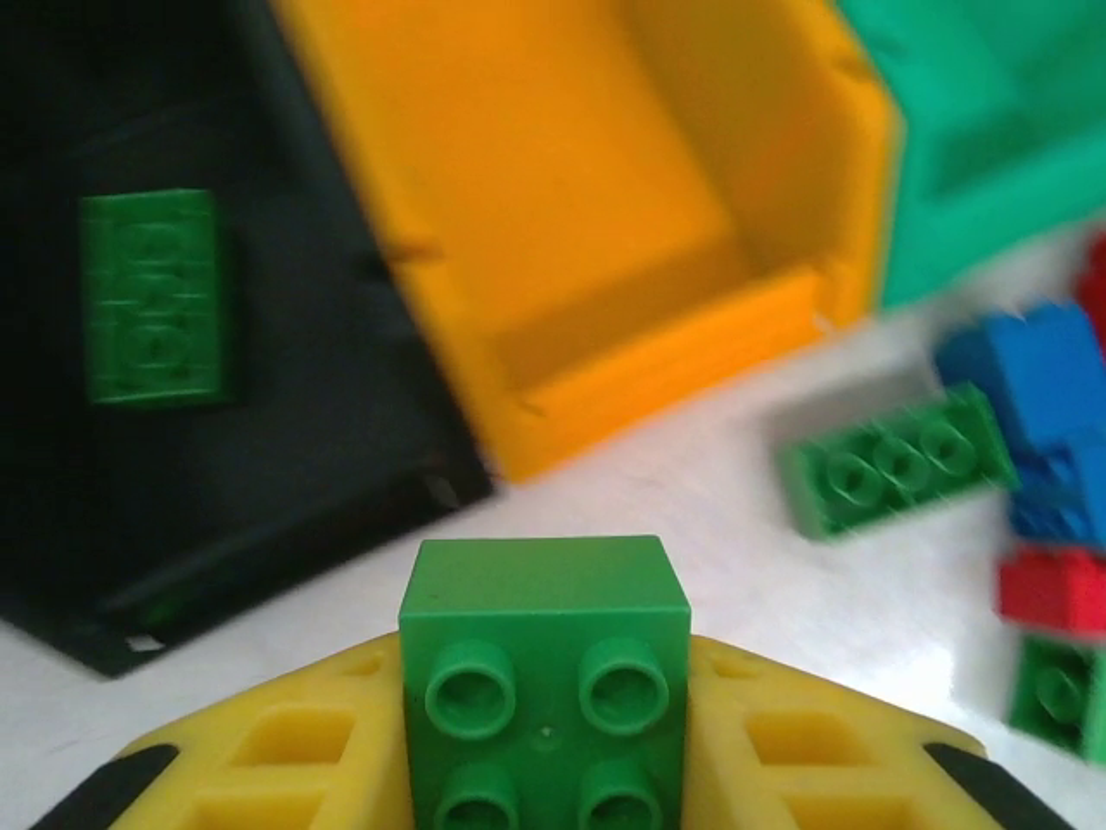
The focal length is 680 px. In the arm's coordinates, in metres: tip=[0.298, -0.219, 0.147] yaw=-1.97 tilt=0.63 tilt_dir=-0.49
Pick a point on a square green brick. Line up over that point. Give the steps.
Square green brick: at (541, 666)
Going straight down, the gripper lands at: (548, 674)
Offset right in the image: about -0.002 m
Offset up in the image: about 0.004 m
Image right, in the arm's axes = (cos(yaw), sin(yaw)) = (cos(-1.97), sin(-1.97)) = (-0.389, -0.921)
Image up, in the arm's axes = (-sin(yaw), cos(yaw)) = (0.921, -0.389)
Move = offset right * image right + offset up * image up = -0.002 * (-0.389, -0.921) + 0.004 * (0.921, -0.389) = (0.004, 0.000) m
Goal = tip + move = (0.298, -0.219) + (0.004, 0.000) = (0.302, -0.219) m
Distance to move = sqrt(0.004^2 + 0.000^2) = 0.004 m
Lined up already (within 0.02 m)? 0.004 < 0.02, so yes
